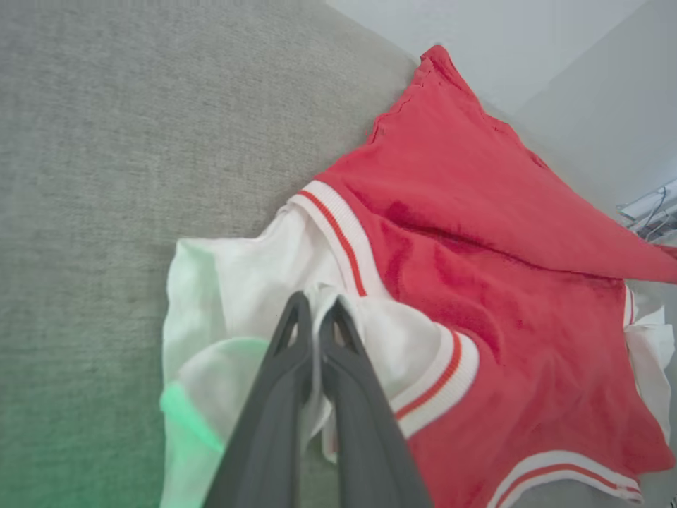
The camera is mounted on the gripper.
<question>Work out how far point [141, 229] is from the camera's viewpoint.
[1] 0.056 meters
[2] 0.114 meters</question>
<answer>2</answer>
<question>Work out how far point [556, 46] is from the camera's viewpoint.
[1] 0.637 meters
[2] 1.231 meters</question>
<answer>1</answer>
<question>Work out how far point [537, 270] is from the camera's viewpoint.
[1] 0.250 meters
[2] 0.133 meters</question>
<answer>1</answer>
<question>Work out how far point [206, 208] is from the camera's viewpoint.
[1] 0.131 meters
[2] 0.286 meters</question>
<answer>1</answer>
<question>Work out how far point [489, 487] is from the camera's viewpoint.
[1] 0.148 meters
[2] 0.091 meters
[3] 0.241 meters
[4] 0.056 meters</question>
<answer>1</answer>
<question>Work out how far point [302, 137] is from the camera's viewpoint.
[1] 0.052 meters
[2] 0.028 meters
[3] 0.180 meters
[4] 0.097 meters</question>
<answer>3</answer>
